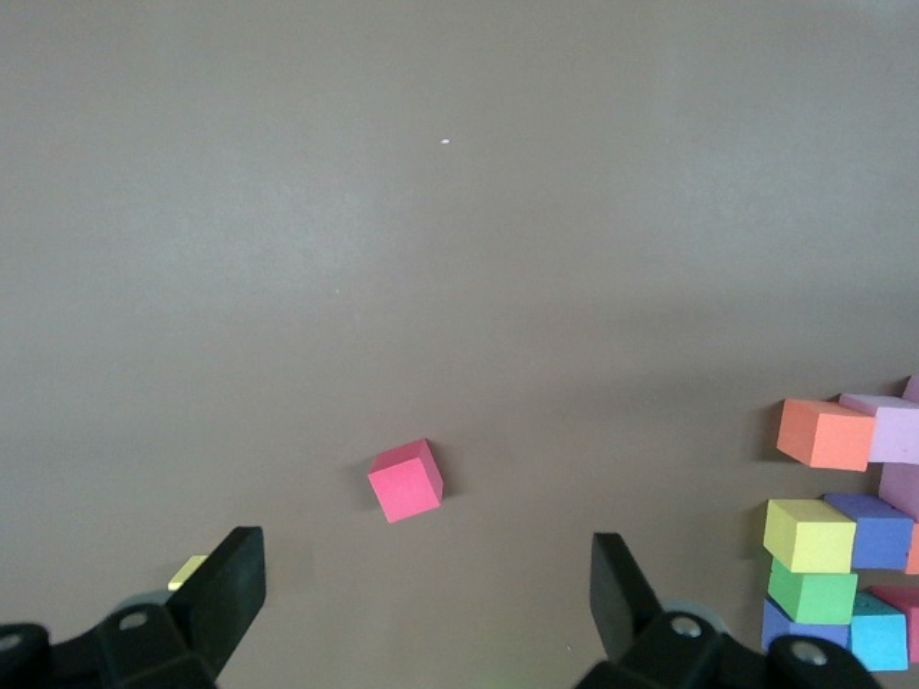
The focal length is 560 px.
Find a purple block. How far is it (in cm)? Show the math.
Position in the image: (895, 444)
Endpoints: (878, 396), (878, 461)
Apparent size = 461 − 396 = 65 px
True size ≈ 7.0 cm
Distance = focal length × true size / apparent size = 560 × 7.0 / 65 = 60.3 cm
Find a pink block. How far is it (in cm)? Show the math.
Position in the image: (407, 481)
Endpoints: (394, 448), (417, 513)
Apparent size = √((417 − 394)² + (513 − 448)²) = 69 px
True size ≈ 7.7 cm
Distance = focal length × true size / apparent size = 560 × 7.7 / 69 = 62.5 cm
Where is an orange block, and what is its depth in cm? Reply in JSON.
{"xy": [822, 434], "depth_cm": 57.1}
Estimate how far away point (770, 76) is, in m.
0.577
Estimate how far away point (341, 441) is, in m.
0.641
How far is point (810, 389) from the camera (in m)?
0.628
